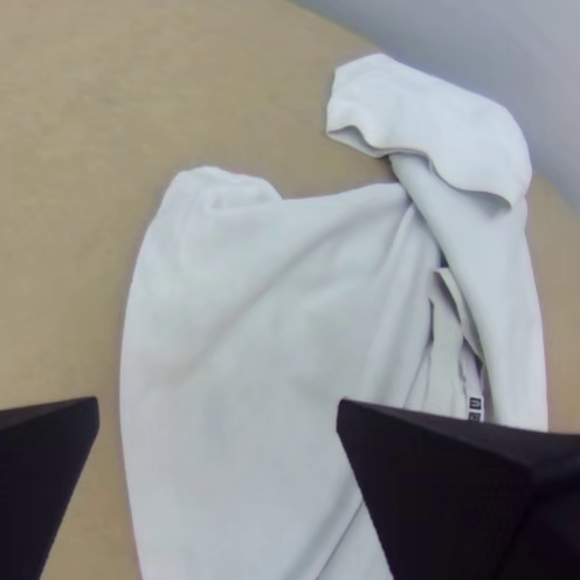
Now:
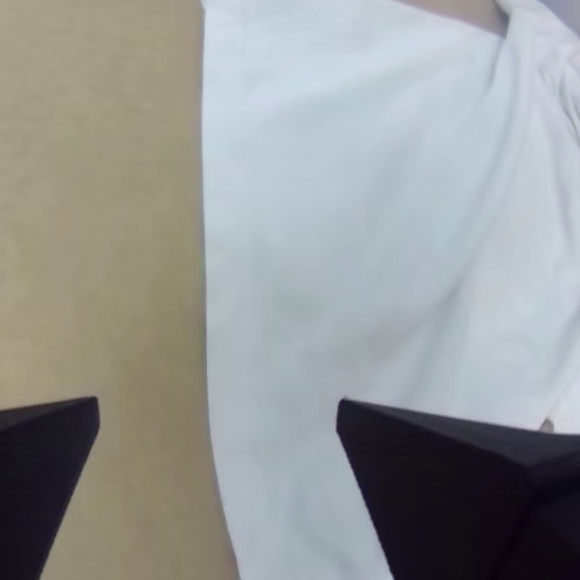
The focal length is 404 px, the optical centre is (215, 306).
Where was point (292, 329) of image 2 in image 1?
[372, 555]
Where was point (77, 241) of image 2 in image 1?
[243, 441]
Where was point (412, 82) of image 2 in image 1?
[526, 355]
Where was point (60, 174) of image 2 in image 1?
[247, 362]
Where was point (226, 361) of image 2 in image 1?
[319, 570]
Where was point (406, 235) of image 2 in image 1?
hidden
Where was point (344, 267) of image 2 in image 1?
hidden
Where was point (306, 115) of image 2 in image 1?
[452, 375]
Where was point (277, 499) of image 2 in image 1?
out of view
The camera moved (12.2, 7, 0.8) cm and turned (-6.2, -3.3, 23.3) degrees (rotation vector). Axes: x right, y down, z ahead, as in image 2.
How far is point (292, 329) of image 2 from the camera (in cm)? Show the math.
In image 1: (372, 555)
Lens distortion: too large to triangulate
Depth ≈ 20.7 cm
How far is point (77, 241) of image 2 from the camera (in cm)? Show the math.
In image 1: (243, 441)
Lens distortion: too large to triangulate
Depth ≈ 20.3 cm
